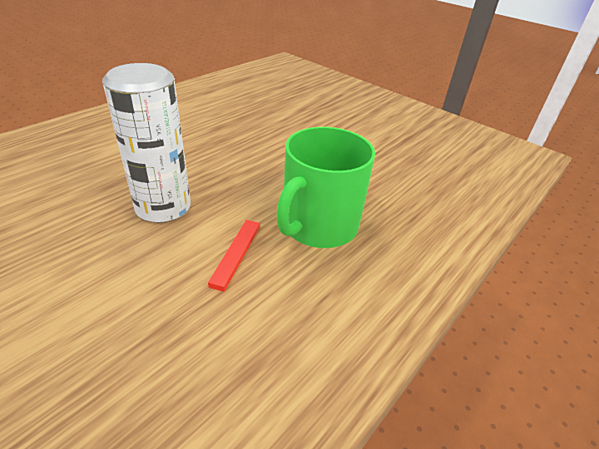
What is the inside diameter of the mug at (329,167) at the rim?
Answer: 7 centimetres
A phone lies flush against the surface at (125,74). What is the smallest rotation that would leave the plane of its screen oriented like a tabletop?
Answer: 0°
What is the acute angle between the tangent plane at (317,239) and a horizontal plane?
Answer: 89°
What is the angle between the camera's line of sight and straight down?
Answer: 50°
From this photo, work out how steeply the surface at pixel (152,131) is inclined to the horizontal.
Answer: 90°
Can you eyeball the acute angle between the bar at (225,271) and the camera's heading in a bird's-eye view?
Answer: 12°
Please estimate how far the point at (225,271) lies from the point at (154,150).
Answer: 12 centimetres
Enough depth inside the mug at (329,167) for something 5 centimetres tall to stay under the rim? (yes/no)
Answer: Yes
